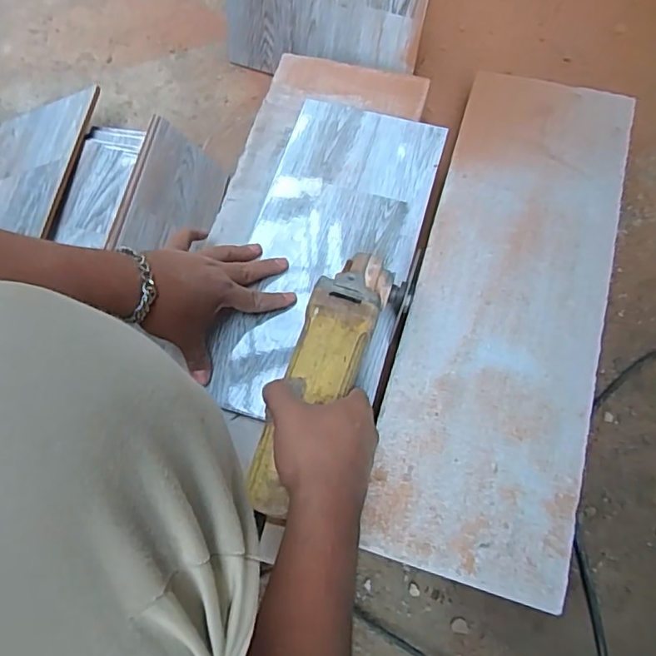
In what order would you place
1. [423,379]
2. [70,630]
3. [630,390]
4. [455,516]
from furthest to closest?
[630,390] > [423,379] > [455,516] > [70,630]

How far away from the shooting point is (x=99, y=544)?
13.8 cm

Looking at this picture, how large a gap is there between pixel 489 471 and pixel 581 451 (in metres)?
0.091

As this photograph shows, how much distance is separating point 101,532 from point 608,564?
571 mm

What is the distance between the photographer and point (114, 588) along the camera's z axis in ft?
0.461

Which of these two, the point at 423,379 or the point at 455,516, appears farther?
the point at 423,379

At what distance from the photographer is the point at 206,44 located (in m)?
0.814

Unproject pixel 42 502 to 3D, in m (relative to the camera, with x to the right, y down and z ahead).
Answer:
(-0.069, 0.042, 0.130)

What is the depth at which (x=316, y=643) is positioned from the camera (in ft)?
1.009

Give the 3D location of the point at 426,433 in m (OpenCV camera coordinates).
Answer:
(0.097, 0.103, 0.527)

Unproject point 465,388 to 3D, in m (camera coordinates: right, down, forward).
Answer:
(0.139, 0.061, 0.542)

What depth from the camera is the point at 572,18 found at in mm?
842

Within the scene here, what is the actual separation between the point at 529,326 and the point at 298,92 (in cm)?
40.7

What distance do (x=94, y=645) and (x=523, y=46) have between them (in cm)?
92.5

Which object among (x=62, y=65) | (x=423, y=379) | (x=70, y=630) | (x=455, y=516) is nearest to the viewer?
(x=70, y=630)

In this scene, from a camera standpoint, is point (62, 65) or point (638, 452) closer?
point (638, 452)

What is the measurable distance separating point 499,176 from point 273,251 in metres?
0.281

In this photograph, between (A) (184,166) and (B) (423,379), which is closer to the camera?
(B) (423,379)

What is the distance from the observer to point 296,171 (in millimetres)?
632

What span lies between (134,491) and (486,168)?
0.590 metres

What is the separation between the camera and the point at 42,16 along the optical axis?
0.845 m

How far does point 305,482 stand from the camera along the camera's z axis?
1.229 feet

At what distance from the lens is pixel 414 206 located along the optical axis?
2.017ft
